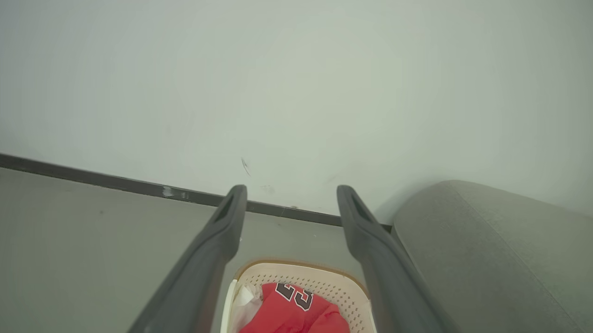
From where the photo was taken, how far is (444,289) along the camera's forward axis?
527 millimetres

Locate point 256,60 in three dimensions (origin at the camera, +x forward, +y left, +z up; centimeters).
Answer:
(46.9, 8.4, 22.1)

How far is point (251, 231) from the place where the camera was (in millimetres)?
662

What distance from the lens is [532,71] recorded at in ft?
1.715

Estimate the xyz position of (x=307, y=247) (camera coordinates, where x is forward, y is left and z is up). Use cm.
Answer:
(68.7, -3.2, -24.2)

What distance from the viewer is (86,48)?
1.378 ft

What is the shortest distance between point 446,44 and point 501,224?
0.411 metres

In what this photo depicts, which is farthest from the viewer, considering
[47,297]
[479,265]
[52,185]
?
[52,185]

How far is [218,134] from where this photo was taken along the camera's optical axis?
0.562 m

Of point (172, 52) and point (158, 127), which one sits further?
point (158, 127)

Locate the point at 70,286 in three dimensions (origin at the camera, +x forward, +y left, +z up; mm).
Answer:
(410, 429, -229)

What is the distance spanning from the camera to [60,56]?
422mm

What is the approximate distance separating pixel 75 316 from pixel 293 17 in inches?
26.60

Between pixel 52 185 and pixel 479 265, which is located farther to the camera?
pixel 52 185

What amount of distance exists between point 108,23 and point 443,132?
0.803m

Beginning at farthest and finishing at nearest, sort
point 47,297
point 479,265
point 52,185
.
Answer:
1. point 52,185
2. point 479,265
3. point 47,297

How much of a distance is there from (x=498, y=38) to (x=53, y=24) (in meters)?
0.911

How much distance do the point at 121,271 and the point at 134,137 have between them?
302 millimetres

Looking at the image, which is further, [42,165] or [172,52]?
[42,165]

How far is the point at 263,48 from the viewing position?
0.457 metres

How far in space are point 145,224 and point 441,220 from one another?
74.4cm

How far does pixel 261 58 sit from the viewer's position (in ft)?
1.533

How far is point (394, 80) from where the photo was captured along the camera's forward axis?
516 mm
